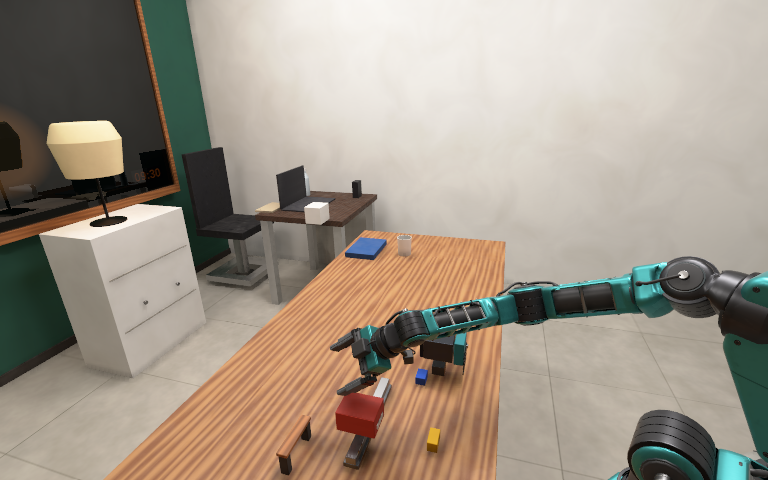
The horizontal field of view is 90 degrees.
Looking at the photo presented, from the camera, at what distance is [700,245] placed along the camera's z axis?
2696mm

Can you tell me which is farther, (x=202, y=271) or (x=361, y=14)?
(x=202, y=271)

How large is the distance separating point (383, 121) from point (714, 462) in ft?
9.651

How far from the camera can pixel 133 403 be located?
204.1cm

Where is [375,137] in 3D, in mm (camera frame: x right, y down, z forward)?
(-68, -821, 3110)

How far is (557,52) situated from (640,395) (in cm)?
211.8

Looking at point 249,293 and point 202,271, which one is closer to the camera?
point 249,293

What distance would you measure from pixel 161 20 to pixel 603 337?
3908 mm

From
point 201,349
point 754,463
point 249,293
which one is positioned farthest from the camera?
point 249,293

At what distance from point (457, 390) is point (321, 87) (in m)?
2.706

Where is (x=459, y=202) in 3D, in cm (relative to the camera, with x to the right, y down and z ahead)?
(60.1, -29.9, 309.1)

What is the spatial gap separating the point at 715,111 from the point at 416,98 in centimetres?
190.5

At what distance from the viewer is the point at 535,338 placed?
2493 mm

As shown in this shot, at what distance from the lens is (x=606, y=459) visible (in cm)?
167.0

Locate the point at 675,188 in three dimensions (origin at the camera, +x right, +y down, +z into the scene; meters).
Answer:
(1.969, -0.348, 2.622)

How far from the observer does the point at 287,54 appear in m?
3.087

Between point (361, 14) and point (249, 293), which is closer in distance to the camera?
point (361, 14)

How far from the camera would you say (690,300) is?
662 mm

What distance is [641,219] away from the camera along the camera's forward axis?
274.9cm

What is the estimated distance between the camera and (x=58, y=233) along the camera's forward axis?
2.024 meters

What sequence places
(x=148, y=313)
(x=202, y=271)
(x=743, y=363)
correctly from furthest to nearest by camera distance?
1. (x=202, y=271)
2. (x=148, y=313)
3. (x=743, y=363)

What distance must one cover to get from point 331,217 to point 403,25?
1.471 m

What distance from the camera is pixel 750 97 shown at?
234.4 centimetres
